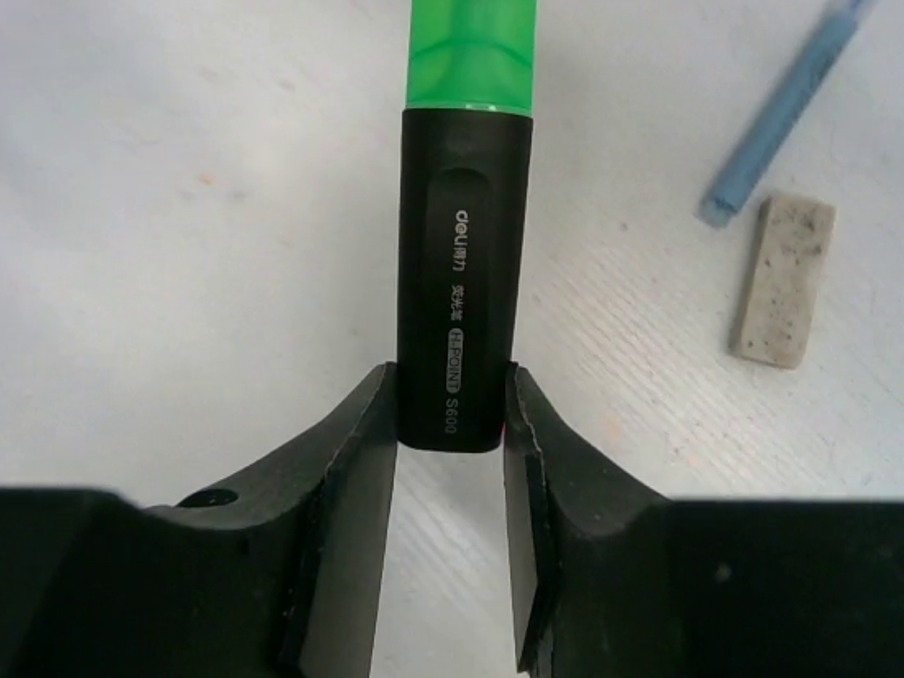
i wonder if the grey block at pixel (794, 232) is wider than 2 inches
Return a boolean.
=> false
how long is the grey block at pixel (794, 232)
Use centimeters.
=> 5.3 centimeters
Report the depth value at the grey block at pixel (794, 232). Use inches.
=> 8.0 inches
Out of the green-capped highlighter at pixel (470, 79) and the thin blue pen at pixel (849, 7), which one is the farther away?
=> the thin blue pen
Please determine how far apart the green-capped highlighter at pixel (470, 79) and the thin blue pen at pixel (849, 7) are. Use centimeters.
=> 16.7 centimeters
